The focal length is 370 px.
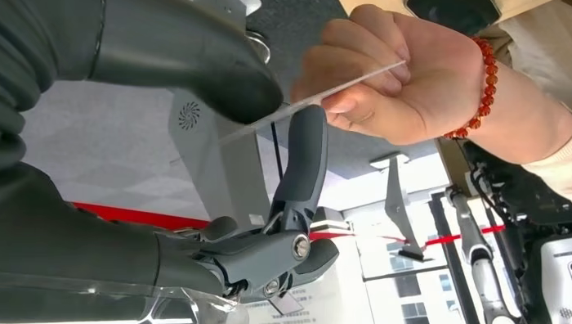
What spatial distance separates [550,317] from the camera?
1.535 metres

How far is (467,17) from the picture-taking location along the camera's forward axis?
44.7cm

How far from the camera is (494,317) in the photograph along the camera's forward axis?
61.43 inches

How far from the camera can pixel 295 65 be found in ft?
5.828

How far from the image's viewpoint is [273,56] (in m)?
1.680

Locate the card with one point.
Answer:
(309,102)

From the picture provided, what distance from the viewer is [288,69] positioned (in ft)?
5.936

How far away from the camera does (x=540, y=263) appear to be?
158.6cm

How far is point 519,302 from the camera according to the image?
1624 millimetres
